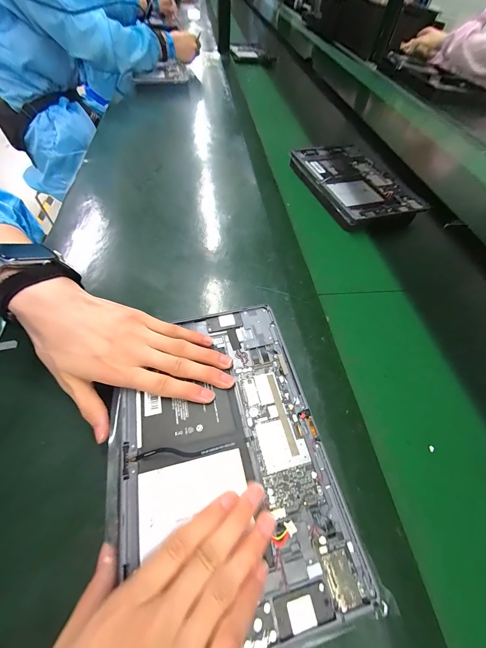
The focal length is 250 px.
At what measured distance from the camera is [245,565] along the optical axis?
0.164 m

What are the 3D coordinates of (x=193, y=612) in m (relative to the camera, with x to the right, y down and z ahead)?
(-0.028, 0.163, 0.145)

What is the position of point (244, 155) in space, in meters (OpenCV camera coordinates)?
(0.003, -0.375, 0.566)

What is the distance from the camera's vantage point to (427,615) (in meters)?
0.182

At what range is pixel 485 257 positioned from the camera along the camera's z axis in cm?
45.3

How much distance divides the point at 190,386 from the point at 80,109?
1.104 metres

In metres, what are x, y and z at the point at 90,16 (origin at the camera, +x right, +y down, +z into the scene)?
(-0.402, -0.809, 0.668)

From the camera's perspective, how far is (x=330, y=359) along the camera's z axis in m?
0.290

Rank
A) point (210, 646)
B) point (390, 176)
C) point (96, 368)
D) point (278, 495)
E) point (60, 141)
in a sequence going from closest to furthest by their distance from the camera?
1. point (210, 646)
2. point (278, 495)
3. point (96, 368)
4. point (390, 176)
5. point (60, 141)

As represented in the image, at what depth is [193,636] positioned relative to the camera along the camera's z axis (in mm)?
138

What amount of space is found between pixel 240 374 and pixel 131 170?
973mm

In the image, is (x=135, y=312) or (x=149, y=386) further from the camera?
(x=135, y=312)

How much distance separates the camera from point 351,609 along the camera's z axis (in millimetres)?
166

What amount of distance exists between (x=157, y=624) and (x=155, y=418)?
4.86 inches

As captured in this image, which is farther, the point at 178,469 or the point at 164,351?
the point at 164,351

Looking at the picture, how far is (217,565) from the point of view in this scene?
0.163 metres

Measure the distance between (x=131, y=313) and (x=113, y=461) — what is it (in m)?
0.131

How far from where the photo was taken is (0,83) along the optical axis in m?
0.752

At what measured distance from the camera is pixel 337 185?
484mm

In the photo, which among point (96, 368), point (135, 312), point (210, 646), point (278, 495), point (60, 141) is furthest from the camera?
point (60, 141)

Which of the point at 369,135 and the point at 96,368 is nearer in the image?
the point at 96,368

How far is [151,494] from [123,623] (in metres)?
0.067

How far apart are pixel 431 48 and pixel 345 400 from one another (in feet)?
5.497
